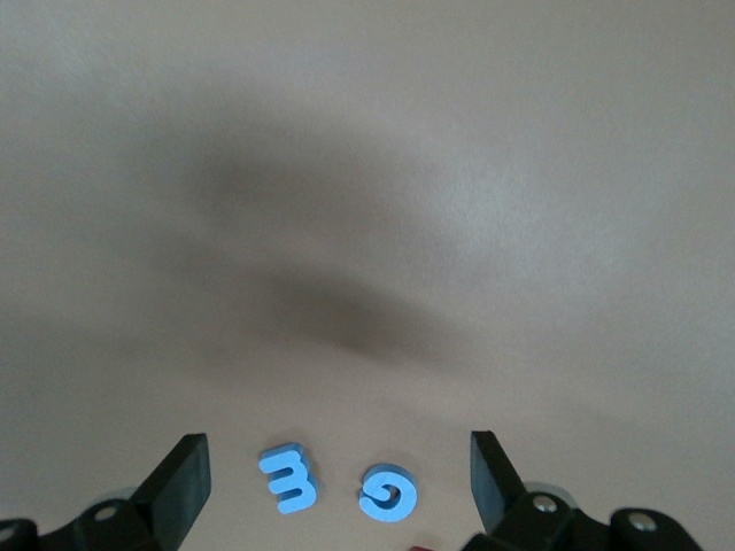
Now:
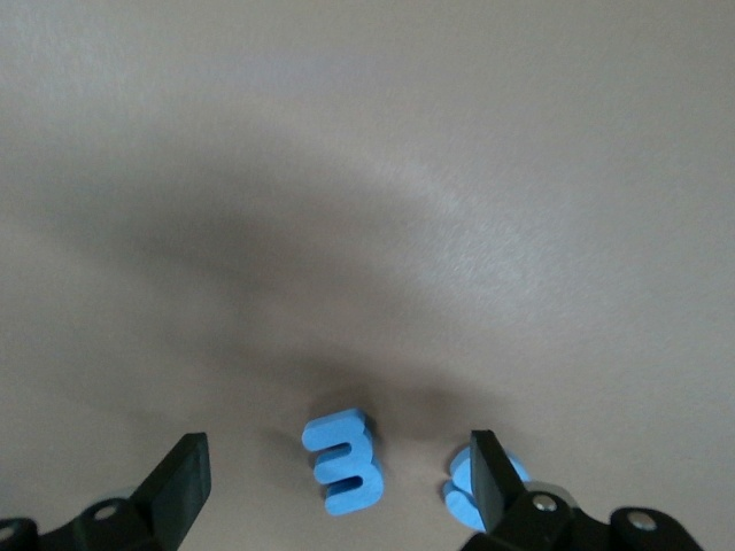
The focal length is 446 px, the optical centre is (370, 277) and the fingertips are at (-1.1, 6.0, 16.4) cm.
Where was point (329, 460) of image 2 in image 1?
[278, 478]
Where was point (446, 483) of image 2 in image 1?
[360, 491]
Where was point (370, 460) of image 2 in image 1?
[306, 478]
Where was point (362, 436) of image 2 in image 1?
[299, 463]
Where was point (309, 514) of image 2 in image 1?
[266, 514]
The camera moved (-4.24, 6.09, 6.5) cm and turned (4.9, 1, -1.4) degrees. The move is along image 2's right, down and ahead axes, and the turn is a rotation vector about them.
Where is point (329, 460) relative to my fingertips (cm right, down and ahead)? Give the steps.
In image 1: (278, 478)
Lens distortion: small
Corrected for the turn = (278, 478) rotated by (-4.9, -1, 1.4) degrees = (260, 524)
Parallax in x = 260 - 329 = -69 px
Pixels from centre = 260 - 370 = -110 px
Depth = (focal length · move right - pixels from centre · move ahead) / parallax = (446 · (-4.24) - (-110) · 6.5) / (-69) = (-1891.04 - (-715)) / (-69) = -1176.04 / (-69) = 17.0 cm
Right of the camera = (x - centre x) · depth / focal length = (329 - 370) · 17.0 / 446 = -1.6 cm
Down from the camera = (y - centre y) · depth / focal length = (460 - 277) · 17.0 / 446 = 7.0 cm
Offset = (right, down, depth) - fingertips = (-1.6, 7.0, 17.0) - (-1.1, 6.0, 16.4) = (-0.5, 1.0, 0.6) cm
Would the fingertips close on that exact spot? maybe
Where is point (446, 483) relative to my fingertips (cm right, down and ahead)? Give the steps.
In image 1: (360, 491)
Lens distortion: small
Corrected for the turn = (360, 491) rotated by (-4.9, -1, 1.4) degrees = (346, 540)
Parallax in x = 346 - 446 = -100 px
Pixels from centre = 346 - 370 = -24 px
Depth = (focal length · move right - pixels from centre · move ahead) / parallax = (446 · (-4.24) - (-24) · 6.5) / (-100) = (-1891.04 - (-156)) / (-100) = -1735.04 / (-100) = 17.4 cm
Right of the camera = (x - centre x) · depth / focal length = (446 - 370) · 17.4 / 446 = 3.0 cm
Down from the camera = (y - centre y) · depth / focal length = (483 - 277) · 17.4 / 446 = 8.0 cm
Offset = (right, down, depth) - fingertips = (3.0, 8.0, 17.4) - (-1.1, 6.0, 16.4) = (4.1, 2.0, 1.0) cm
Would the fingertips close on that exact spot? no
